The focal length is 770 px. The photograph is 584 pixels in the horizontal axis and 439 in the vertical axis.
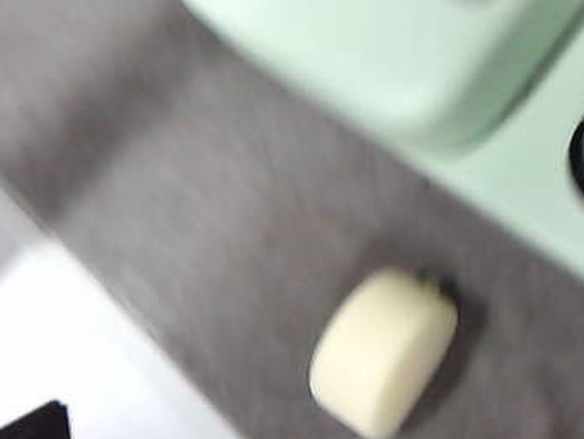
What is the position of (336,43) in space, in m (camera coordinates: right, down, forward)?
(0.016, -0.062, 0.272)

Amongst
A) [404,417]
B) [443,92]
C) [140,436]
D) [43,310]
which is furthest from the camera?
[43,310]

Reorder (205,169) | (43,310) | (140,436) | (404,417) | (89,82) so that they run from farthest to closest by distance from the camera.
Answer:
(89,82)
(43,310)
(205,169)
(140,436)
(404,417)

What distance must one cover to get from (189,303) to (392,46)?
0.18 m

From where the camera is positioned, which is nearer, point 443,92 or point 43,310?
point 443,92

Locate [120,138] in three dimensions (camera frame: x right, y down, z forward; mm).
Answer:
(-97, -46, 447)

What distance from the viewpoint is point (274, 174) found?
382 mm

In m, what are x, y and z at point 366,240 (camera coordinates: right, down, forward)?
(0.034, 0.010, 0.345)

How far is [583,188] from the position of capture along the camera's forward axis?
0.782ft

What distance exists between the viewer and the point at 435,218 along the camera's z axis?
13.00 inches

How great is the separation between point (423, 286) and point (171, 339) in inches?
5.60

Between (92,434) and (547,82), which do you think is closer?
(547,82)

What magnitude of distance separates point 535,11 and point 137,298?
0.25 metres

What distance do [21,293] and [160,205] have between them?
0.11 metres

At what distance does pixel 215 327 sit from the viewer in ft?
1.23

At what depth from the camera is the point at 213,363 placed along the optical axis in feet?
1.21

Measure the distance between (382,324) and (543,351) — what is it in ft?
0.21

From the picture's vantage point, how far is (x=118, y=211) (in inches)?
16.97

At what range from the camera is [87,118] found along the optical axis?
0.47 m

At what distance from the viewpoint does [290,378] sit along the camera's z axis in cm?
34.5

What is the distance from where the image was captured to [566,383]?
281 millimetres

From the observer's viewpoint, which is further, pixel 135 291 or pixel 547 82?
pixel 135 291

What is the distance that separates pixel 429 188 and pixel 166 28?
203mm
